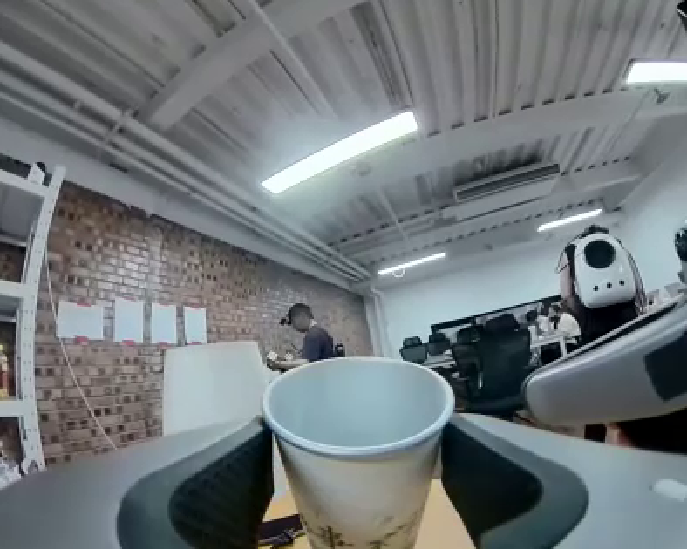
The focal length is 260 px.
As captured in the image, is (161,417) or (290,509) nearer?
(290,509)

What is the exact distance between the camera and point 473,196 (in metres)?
2.89

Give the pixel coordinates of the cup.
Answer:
(356, 445)

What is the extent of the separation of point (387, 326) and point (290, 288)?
2541 millimetres

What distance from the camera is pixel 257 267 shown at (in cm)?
289.9

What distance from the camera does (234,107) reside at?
5.751ft

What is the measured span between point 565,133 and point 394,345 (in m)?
4.40

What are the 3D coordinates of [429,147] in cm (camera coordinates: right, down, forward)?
(80.5, -121.2, 228.1)

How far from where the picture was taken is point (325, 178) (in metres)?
2.63

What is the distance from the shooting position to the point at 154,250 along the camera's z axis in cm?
177.0

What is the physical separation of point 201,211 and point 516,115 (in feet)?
10.19

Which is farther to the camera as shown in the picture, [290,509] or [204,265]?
[204,265]

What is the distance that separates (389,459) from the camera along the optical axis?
73 millimetres

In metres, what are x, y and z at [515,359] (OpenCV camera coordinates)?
(1.542, 0.761, 2.021)

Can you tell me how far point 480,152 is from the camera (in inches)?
86.43

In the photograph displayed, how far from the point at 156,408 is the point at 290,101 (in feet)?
7.87

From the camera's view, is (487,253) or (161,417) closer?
(161,417)

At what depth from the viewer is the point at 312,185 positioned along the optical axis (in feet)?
8.81
